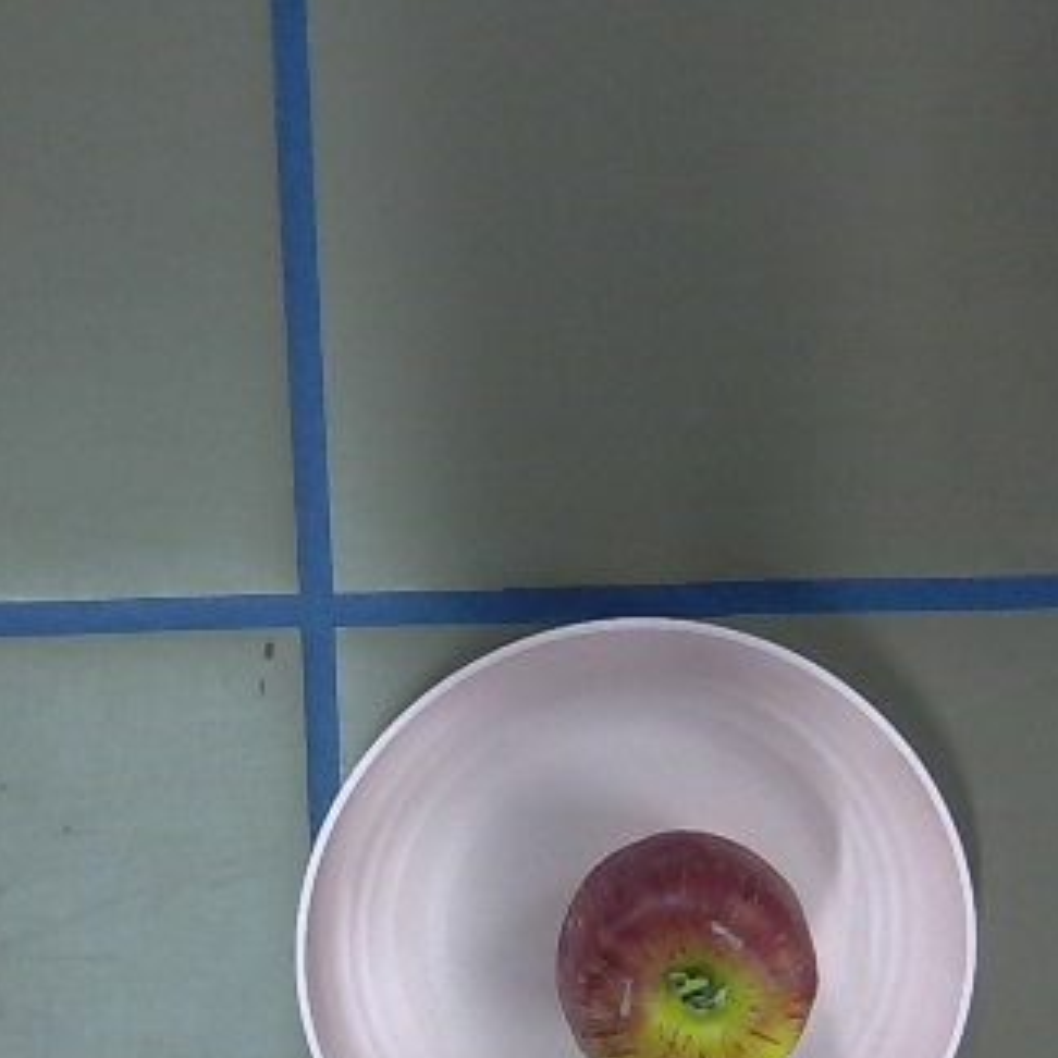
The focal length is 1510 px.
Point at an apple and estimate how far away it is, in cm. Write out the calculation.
Location: (687, 951)
Edges: (563, 1010), (807, 928)
Size in the image = √((807 − 563)² + (1010 − 928)²) = 257 px
True size ≈ 6.9 cm
Depth = focal length × true size ÷ size in the image = 1510 × 6.9 ÷ 257 = 40.5 cm
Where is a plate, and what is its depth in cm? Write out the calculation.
Location: (579, 739)
Edges: (298, 945), (974, 945)
Size in the image = 974 − 298 = 676 px
True size ≈ 19.9 cm
Depth = focal length × true size ÷ size in the image = 1510 × 19.9 ÷ 676 = 44.5 cm
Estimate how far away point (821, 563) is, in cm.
45.1
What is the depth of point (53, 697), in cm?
45.3
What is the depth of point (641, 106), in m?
0.427
